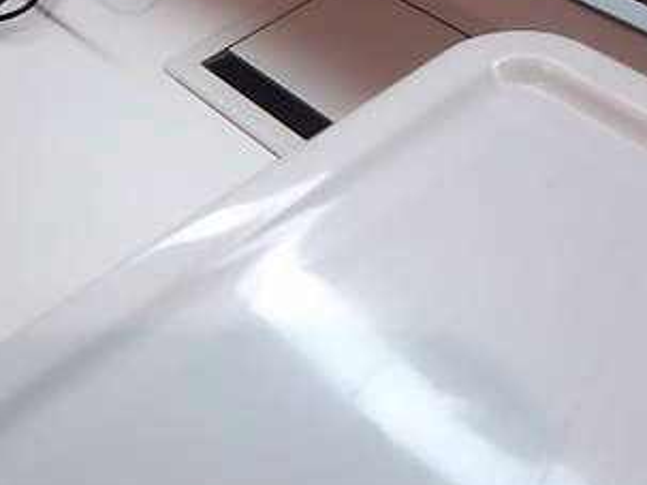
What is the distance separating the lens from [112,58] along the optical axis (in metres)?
0.45

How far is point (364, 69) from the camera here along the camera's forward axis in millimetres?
423

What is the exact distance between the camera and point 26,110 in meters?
0.43

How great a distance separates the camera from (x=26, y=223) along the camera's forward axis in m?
0.38

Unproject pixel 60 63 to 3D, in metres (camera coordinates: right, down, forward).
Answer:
(-0.121, -0.082, 0.447)

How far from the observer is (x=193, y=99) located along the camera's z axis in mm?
421

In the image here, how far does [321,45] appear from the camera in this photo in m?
0.44

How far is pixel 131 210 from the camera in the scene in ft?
1.24

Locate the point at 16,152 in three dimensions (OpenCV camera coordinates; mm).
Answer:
(-129, -38, 408)

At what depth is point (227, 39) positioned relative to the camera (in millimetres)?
448

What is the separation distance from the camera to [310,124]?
40.2cm
